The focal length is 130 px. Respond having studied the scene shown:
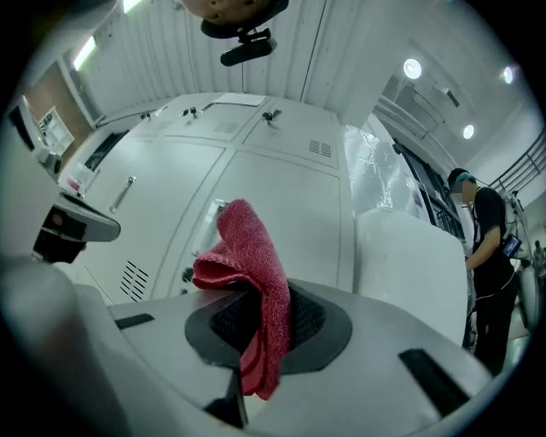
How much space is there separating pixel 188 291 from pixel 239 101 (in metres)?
0.68

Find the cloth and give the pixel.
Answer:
(266, 270)

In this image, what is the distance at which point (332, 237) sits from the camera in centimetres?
22.3

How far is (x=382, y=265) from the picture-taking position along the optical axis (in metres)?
0.17

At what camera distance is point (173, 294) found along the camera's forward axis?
5.97 inches

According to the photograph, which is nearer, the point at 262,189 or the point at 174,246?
the point at 174,246

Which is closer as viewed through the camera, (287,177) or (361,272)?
(361,272)

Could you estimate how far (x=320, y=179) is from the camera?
0.934 feet

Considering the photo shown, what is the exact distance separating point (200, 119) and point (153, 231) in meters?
0.42

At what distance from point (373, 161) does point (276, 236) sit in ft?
1.97

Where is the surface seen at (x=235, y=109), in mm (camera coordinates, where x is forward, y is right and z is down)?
(415, -148, -414)

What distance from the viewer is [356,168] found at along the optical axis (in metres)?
0.43

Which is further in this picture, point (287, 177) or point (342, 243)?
point (287, 177)

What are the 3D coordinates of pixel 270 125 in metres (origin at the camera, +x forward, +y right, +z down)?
(0.373, -0.005, -0.290)

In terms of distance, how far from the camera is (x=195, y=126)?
34.2cm

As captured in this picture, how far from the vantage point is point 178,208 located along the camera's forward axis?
21.4 centimetres

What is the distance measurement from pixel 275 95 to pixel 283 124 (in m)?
1.32

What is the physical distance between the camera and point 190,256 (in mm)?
182
